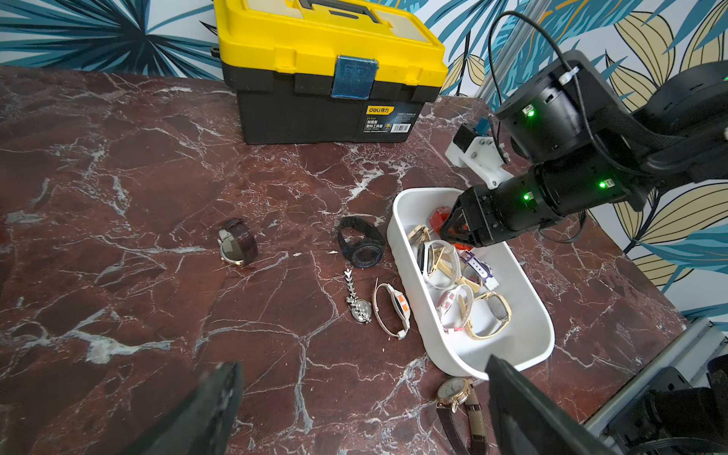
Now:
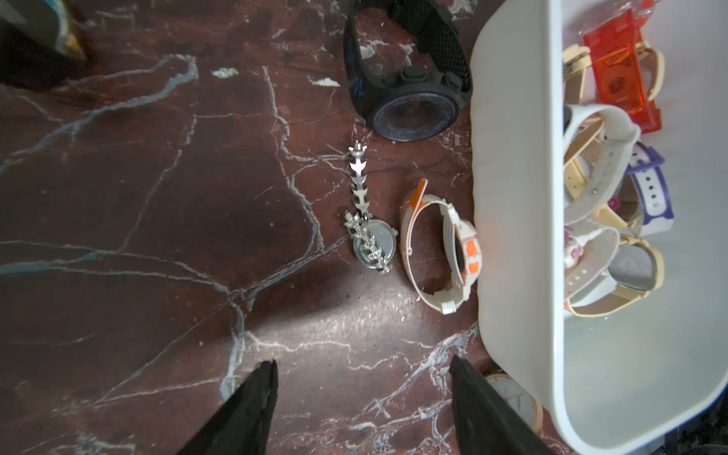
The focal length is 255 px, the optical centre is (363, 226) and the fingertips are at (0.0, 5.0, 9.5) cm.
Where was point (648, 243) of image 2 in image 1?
[495, 292]
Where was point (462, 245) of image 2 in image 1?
[397, 299]
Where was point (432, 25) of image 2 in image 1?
[367, 228]
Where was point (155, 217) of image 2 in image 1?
[271, 306]
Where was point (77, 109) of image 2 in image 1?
[249, 271]
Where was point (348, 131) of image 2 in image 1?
[343, 267]
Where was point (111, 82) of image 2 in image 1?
[260, 262]
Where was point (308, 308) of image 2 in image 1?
[334, 344]
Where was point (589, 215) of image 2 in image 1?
[459, 284]
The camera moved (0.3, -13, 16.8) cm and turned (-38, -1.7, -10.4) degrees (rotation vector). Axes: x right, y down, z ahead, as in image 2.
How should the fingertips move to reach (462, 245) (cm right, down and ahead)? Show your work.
Same point in image 1: (397, 299)
Lens distortion: small, but non-square pixels can throw off triangulation
Depth by eye: about 13.6 cm
Right of the camera = (x - centre x) * depth / focal length = (462 - 363) * 13.6 / 255 = 5.3 cm
Down from the camera = (y - centre y) * depth / focal length = (245 - 226) * 13.6 / 255 = 1.0 cm
Offset = (right, down, depth) - fingertips = (5.3, 1.0, 13.6) - (0.0, 5.0, 9.5) = (5.3, -4.0, 4.1) cm
If I closed now, would that point be between the fingertips? no
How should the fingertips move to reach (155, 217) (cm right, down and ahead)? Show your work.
Same point in image 1: (271, 306)
Lens distortion: small
Corrected for the turn = (271, 306) rotated by (38, 1.7, 10.4) degrees = (279, 113)
Shift in x = 279 - 155 = 124 px
Pixels from centre = 279 - 363 = -84 px
Depth = (focal length * move right - pixels from centre * move ahead) / shift = (255 * 0.3 - (-84) * 16.8) / 124 = (76.5 - (-1411.2)) / 124 = 1487.7 / 124 = 12.0 cm
Right of the camera = (x - centre x) * depth / focal length = (155 - 363) * 12.0 / 255 = -9.8 cm
Down from the camera = (y - centre y) * depth / focal length = (217 - 226) * 12.0 / 255 = -0.4 cm
Offset = (right, down, depth) - fingertips = (-9.8, -0.4, 12.0) - (0.0, 5.0, 9.5) = (-9.8, -5.4, 2.5) cm
If I closed now, would that point be between the fingertips? no
